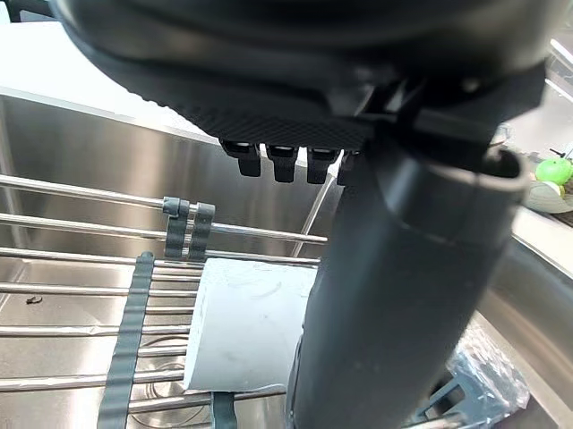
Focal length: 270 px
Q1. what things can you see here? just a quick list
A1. metal sink, rod drying rack, white cylindrical object, crumpled shiny wrap, round green item, black gripper

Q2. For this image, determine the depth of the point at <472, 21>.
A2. 35mm.

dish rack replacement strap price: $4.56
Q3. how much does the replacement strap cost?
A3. $4.56

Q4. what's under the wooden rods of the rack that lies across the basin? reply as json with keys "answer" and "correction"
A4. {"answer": "a metal sink basin with a drain", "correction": "the rods are shiny metal, not wooden"}

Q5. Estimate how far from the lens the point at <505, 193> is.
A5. 41mm.

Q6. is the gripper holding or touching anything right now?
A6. can't tell for sure, but it's right up against a white cylinder

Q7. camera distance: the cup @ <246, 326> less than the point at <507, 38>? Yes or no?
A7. No.

